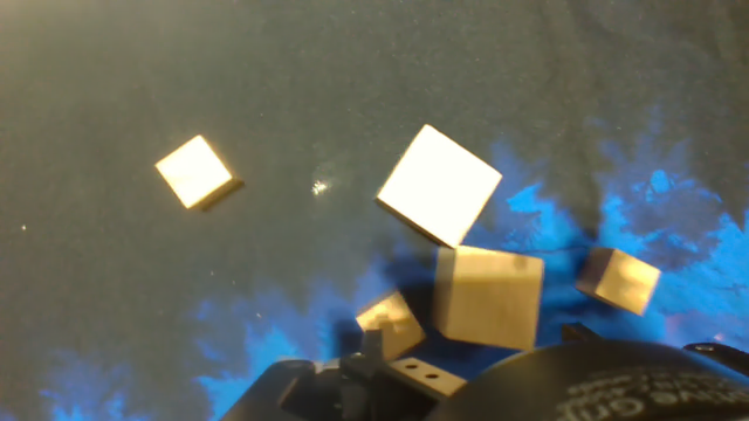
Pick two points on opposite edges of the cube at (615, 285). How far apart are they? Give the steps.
Physical size ≈ 3.1 cm
Edge pixels: (607, 303), (629, 255)
Apparent size = √((629 - 607)² + (303 - 255)²) = 53 px
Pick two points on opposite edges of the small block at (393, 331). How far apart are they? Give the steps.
Physical size ≈ 3.2 cm
Edge pixels: (376, 303), (405, 350)
Apparent size = √((405 - 376)² + (350 - 303)²) = 55 px
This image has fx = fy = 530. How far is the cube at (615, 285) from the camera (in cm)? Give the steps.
Distance from the camera = focal length · physical size / apparent size = 530 · 3.1 / 53 = 31.0 cm
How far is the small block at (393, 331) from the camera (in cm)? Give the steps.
Distance from the camera = focal length · physical size / apparent size = 530 · 3.2 / 55 = 30.8 cm
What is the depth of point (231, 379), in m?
0.324
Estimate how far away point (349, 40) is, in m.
0.332
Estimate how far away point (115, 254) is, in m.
0.320
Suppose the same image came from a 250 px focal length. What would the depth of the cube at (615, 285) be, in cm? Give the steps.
Distance from the camera = focal length · physical size / apparent size = 250 · 3.1 / 53 = 14.6 cm
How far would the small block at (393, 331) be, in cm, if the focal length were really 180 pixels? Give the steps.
Distance from the camera = focal length · physical size / apparent size = 180 · 3.2 / 55 = 10.5 cm
